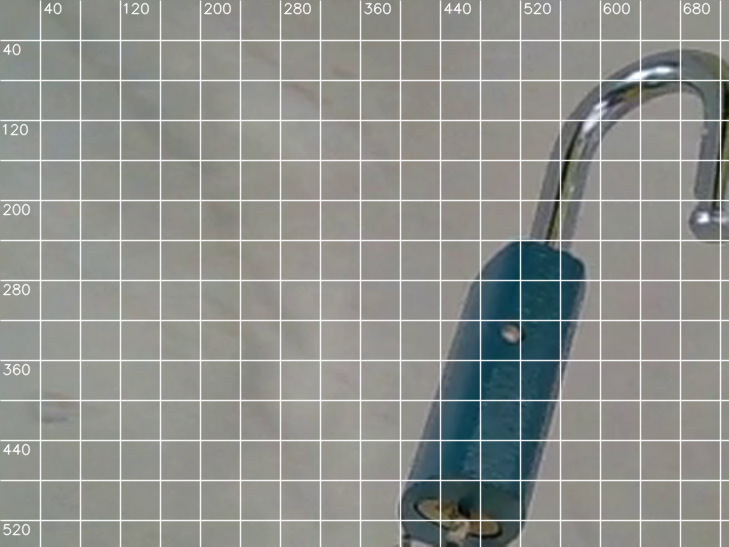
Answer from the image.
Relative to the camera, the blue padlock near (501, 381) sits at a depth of 77 mm.
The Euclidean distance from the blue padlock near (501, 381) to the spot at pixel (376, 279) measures 127 mm.
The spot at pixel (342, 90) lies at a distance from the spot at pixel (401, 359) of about 58 mm.
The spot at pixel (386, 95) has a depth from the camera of 212 mm.
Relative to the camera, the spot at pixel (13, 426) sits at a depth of 177 mm.
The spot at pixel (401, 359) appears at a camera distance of 201 mm.
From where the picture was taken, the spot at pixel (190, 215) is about 194 mm away.
